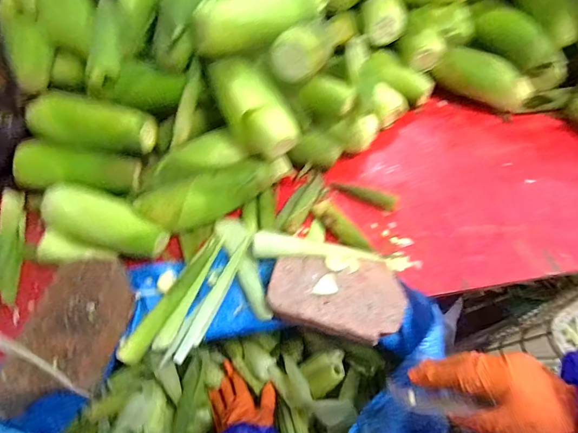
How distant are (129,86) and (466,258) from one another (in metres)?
0.580

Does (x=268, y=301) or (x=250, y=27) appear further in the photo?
(x=250, y=27)

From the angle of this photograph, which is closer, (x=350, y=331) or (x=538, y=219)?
(x=350, y=331)

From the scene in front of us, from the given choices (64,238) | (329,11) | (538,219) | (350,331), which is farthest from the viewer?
(329,11)

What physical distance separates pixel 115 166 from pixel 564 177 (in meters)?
0.750

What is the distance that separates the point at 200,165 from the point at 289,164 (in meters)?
0.142

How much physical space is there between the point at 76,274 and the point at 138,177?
0.567 feet

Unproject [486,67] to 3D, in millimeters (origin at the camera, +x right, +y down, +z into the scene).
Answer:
(369, -278, 675)

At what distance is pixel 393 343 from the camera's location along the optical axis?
51.2 cm

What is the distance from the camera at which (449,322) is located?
1030 millimetres

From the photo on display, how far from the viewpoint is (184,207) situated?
542mm

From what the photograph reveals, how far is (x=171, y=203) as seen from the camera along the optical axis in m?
0.533

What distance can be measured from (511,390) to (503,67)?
57.0 cm

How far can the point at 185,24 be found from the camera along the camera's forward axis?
51.5 centimetres

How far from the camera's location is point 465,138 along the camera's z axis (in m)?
0.669

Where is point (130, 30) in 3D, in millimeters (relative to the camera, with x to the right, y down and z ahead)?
(-249, -293, 567)

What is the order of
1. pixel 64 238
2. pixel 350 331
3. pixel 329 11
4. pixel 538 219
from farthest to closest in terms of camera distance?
pixel 329 11 → pixel 538 219 → pixel 64 238 → pixel 350 331

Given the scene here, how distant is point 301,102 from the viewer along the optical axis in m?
0.567

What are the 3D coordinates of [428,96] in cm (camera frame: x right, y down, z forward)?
(27.2, -23.4, 70.4)

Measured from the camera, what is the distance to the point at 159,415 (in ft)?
1.946

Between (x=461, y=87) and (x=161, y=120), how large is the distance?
0.571 meters

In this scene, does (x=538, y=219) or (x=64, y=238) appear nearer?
(x=64, y=238)

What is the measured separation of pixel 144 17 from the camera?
1.913ft
